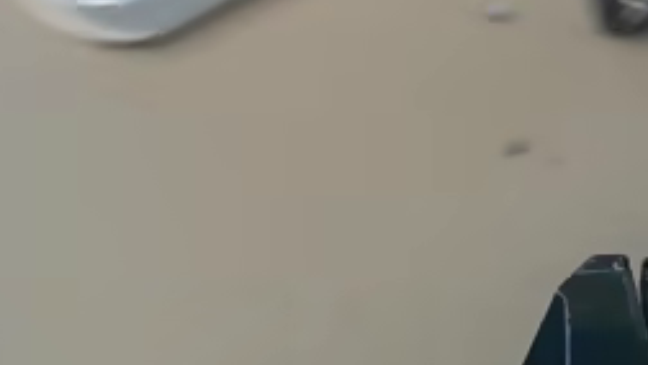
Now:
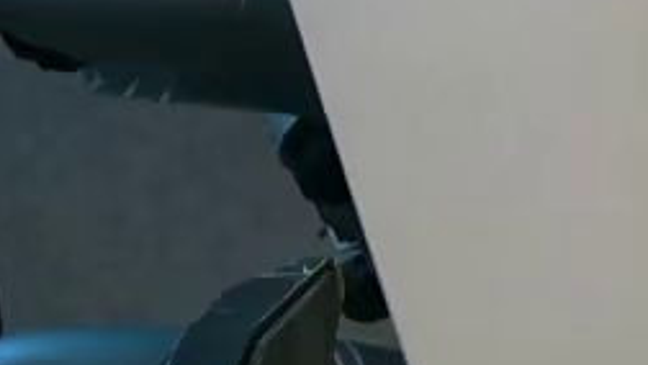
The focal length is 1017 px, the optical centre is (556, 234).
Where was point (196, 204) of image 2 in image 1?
out of view
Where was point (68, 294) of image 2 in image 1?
out of view
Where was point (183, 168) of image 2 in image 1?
out of view
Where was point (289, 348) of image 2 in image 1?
on the gripper
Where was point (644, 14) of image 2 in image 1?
out of view
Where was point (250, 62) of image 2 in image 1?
out of view
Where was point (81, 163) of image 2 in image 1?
out of view
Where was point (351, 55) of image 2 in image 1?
out of view
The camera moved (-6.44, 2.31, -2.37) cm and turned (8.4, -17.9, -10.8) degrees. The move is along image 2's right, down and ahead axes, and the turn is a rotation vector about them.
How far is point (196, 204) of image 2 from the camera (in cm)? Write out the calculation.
Same point in image 1: out of view, so can't triangulate
Depth ≈ 104.5 cm
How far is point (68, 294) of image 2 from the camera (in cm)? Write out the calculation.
Same point in image 1: out of view, so can't triangulate
Depth ≈ 101.9 cm
